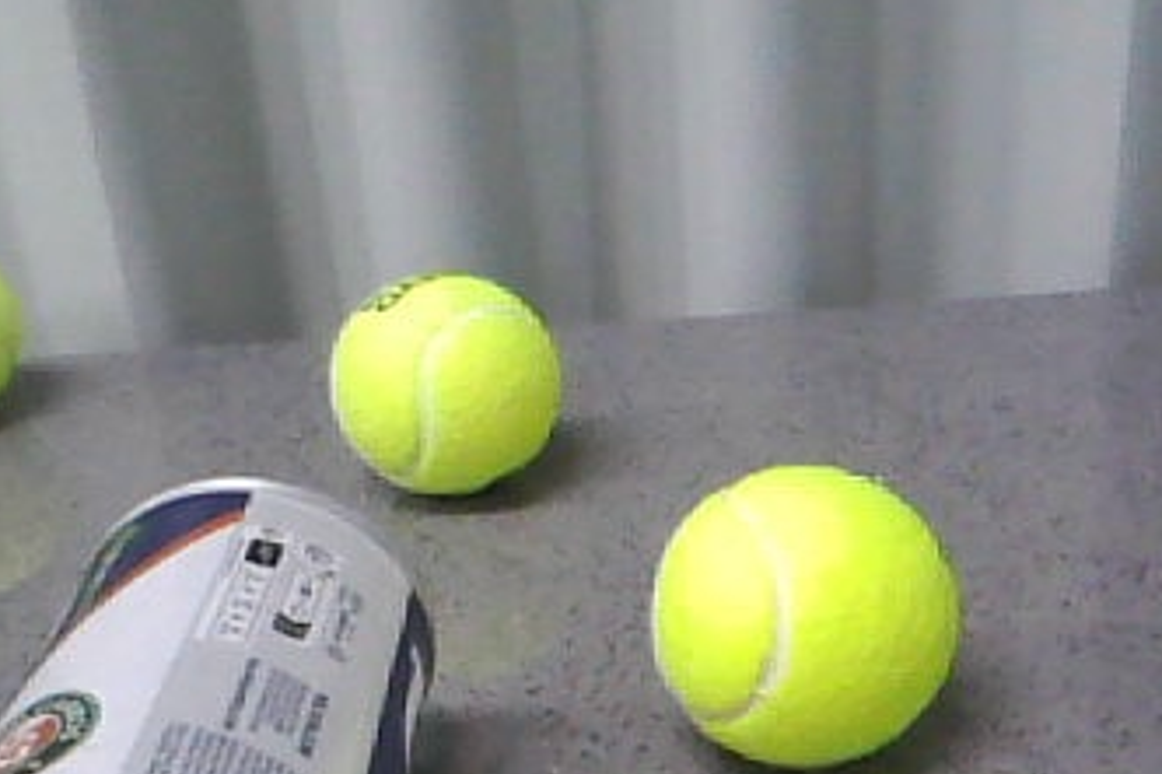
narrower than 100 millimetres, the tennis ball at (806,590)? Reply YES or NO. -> YES.
